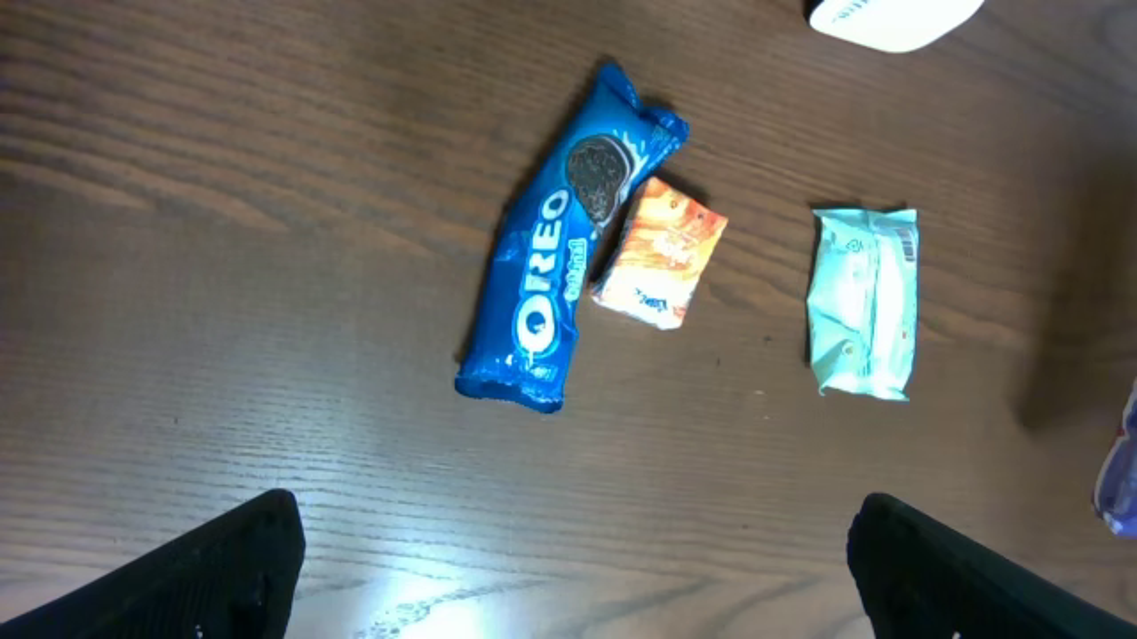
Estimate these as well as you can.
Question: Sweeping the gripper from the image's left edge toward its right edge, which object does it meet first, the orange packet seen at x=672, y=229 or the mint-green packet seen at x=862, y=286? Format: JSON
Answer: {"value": "the orange packet"}

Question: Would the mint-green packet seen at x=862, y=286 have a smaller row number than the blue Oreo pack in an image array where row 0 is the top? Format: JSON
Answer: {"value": "no"}

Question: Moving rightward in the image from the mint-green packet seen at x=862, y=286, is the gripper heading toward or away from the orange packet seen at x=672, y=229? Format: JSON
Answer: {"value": "away from"}

